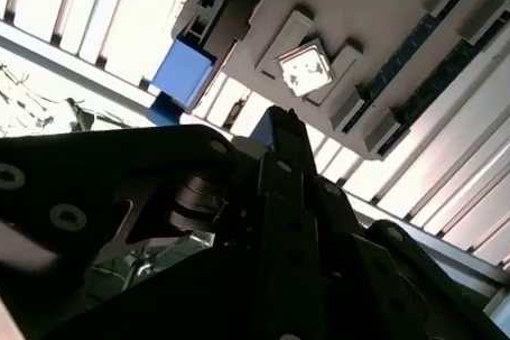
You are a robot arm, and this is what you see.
The true width of the disk is 4 centimetres.
Looking through the camera, the disk is about 34 centimetres away.
